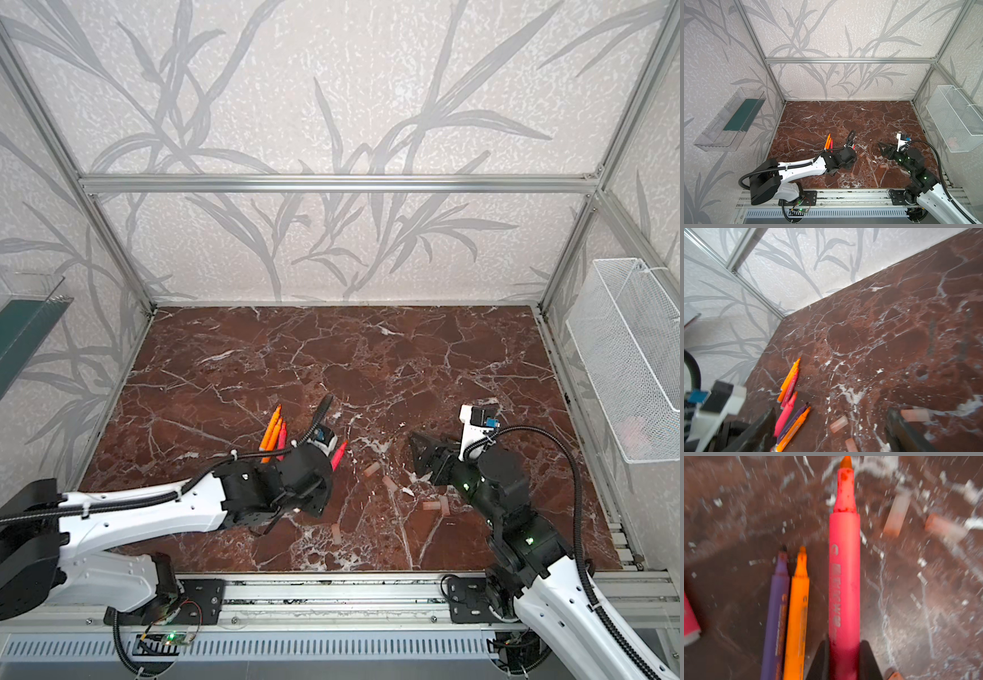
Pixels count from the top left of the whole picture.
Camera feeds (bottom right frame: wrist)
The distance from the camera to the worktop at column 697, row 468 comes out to 17.7 centimetres.
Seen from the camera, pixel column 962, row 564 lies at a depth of 17.9 centimetres.
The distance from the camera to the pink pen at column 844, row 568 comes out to 8.2 centimetres.
